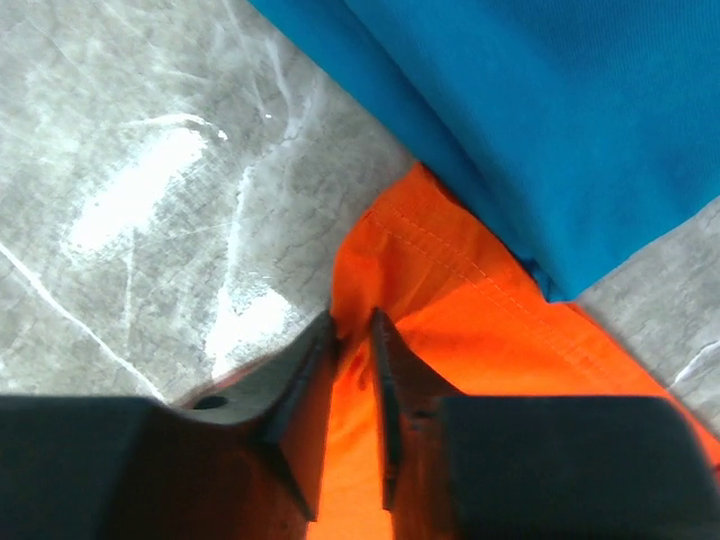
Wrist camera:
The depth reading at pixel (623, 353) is 16.6 centimeters.
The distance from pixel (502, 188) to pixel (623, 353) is 9.9 centimeters.
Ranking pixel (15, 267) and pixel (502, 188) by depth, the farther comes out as pixel (15, 267).
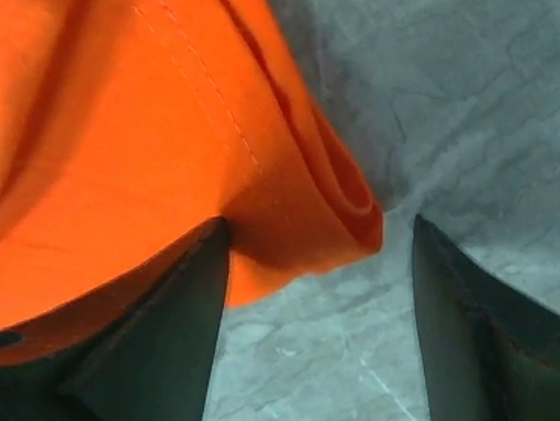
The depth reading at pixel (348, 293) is 16.7 centimeters.
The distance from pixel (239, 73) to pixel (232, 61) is 0.3 centimeters.
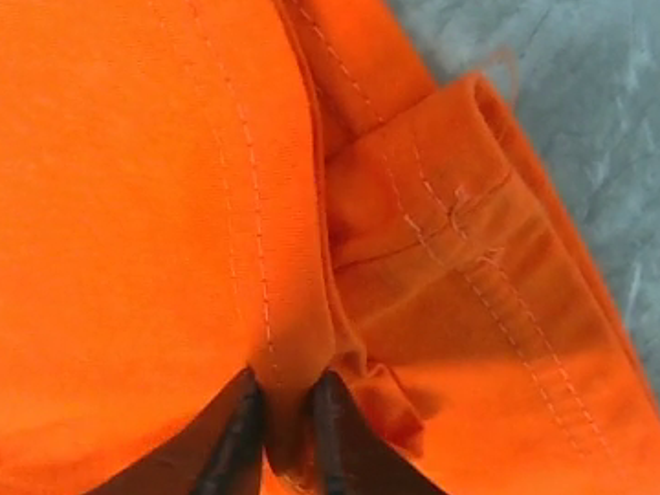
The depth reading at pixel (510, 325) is 14.6 centimeters.
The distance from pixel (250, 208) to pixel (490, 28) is 5.3 centimeters.
